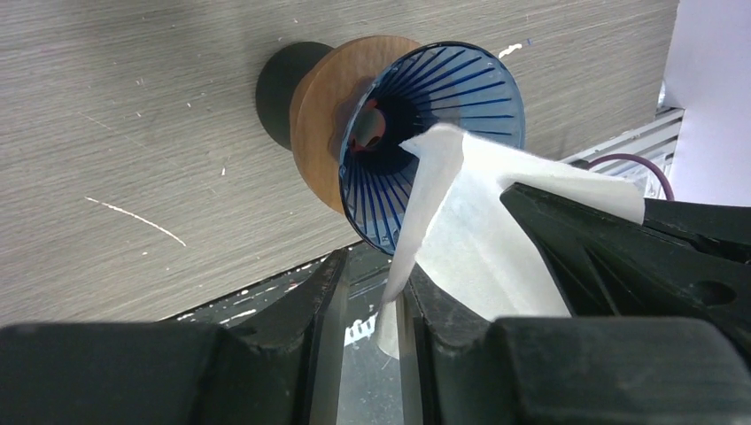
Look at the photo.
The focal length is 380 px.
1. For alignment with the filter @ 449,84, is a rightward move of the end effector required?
yes
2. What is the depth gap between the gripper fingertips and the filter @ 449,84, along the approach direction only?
8.0cm
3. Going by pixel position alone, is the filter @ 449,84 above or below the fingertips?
above
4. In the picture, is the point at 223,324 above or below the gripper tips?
below
